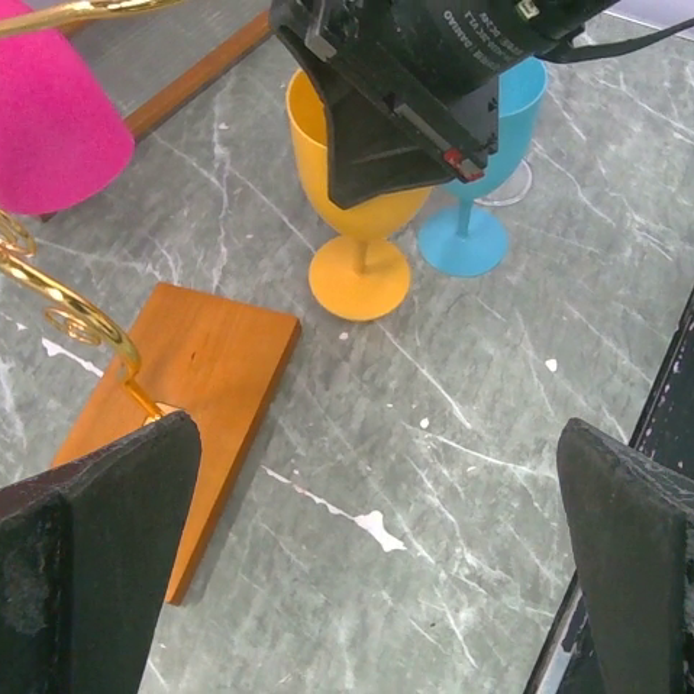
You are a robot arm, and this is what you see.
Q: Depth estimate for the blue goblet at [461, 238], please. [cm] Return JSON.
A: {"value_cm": 52}
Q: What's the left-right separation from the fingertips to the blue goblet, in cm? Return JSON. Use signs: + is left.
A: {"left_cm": -5}
